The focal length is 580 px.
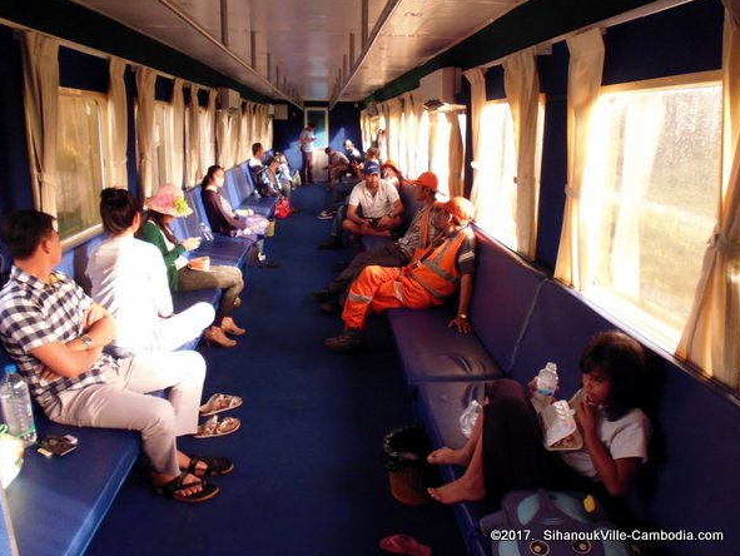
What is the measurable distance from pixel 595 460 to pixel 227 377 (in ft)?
10.7

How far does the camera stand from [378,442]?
3.89 metres

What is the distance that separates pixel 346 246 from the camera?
32.4 feet

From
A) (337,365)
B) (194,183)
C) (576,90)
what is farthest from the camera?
(194,183)

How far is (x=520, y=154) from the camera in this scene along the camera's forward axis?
4390mm

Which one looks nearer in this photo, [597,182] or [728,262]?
[728,262]

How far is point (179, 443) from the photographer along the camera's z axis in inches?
149

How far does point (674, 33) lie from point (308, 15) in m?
3.68

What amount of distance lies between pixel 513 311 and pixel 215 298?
2.71 meters

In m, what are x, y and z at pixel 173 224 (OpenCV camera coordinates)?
(-2.10, -0.57, 6.24)

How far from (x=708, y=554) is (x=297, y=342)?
4147 mm

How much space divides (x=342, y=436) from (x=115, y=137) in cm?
386

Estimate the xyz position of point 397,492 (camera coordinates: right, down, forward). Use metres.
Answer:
(0.15, 1.21, 3.28)

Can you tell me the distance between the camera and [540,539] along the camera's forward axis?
2107 millimetres

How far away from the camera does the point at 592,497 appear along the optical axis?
2.23 metres

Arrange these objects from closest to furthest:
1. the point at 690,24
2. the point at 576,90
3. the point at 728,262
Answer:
1. the point at 728,262
2. the point at 690,24
3. the point at 576,90

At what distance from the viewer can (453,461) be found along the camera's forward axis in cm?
281

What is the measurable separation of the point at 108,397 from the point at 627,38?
3.26 meters

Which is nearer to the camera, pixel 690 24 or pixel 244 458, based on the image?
pixel 690 24

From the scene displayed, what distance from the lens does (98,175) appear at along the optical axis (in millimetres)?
5882

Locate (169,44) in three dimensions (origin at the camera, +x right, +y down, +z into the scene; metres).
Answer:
(-2.65, -3.08, 7.69)

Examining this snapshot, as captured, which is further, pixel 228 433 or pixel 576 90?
pixel 228 433

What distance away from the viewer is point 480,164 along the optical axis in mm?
5804
